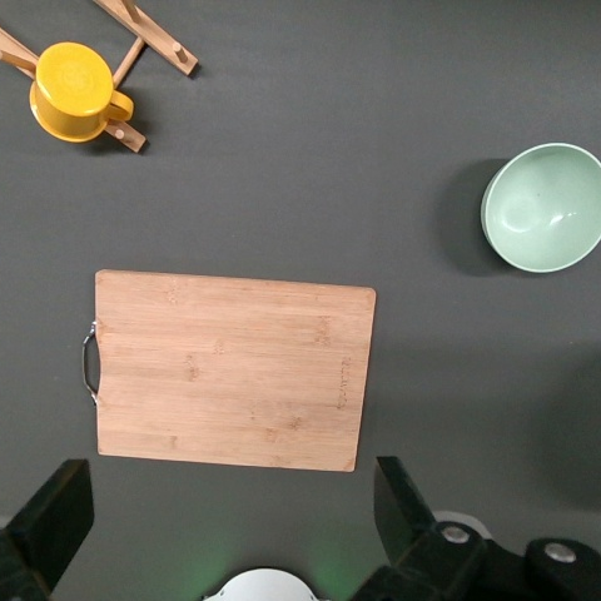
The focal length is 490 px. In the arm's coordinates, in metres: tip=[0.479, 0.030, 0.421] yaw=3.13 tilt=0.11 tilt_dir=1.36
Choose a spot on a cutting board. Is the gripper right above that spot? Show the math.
Cutting board: pixel (227, 369)
Going straight down, the gripper lands at: (264, 290)
Error right in the picture ~ -0.048 m
Error up in the picture ~ -0.099 m
Picture right, in the arm's axes = (cos(yaw), sin(yaw)) = (cos(3.13), sin(3.13)) = (-1.000, 0.012)
Picture up, in the arm's axes = (-sin(yaw), cos(yaw)) = (-0.012, -1.000)
Move = error right * picture right + error up * picture up = -0.048 * (-1.000, 0.012) + (-0.099) * (-0.012, -1.000) = (0.049, 0.098) m
Goal = tip + move = (0.479, 0.030) + (0.049, 0.098) = (0.528, 0.128) m
Distance to move = sqrt(0.049**2 + 0.098**2) = 0.110 m
Lined up (within 0.02 m)? 0.110 >= 0.02, so no
